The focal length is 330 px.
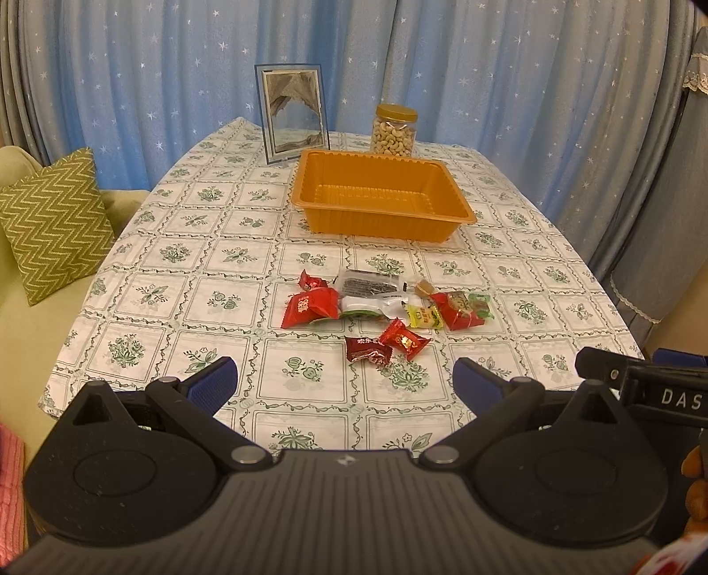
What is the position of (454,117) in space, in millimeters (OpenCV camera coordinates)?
(339, -508, 907)

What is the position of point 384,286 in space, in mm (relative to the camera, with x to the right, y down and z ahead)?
(45, 8, 389)

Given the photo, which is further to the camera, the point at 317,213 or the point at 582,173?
the point at 582,173

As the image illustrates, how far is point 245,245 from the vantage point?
1.491 feet

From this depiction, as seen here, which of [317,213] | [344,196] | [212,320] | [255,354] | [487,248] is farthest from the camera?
[344,196]

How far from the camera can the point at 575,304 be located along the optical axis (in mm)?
424

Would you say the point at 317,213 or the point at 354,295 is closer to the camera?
the point at 354,295

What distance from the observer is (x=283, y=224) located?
0.51 m

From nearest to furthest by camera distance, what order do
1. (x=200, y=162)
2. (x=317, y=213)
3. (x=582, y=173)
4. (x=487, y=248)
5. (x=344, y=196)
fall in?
(x=317, y=213), (x=487, y=248), (x=344, y=196), (x=200, y=162), (x=582, y=173)

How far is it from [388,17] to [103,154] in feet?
3.50

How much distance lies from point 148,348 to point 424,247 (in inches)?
15.81

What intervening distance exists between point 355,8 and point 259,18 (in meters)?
0.27

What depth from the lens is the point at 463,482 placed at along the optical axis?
0.05 meters

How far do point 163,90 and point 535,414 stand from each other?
1135mm

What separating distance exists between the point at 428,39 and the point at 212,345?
979 mm

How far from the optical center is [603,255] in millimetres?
1201

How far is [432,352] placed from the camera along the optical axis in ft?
1.13

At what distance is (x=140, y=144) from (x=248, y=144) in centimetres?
52.8

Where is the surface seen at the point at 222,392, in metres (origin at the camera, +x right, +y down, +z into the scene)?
(-0.049, 0.045, 0.119)

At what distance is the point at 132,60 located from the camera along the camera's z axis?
69.7 cm

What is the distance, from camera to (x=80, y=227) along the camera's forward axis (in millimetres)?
736

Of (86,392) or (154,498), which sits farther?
(86,392)

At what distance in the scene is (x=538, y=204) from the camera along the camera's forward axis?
1048 mm
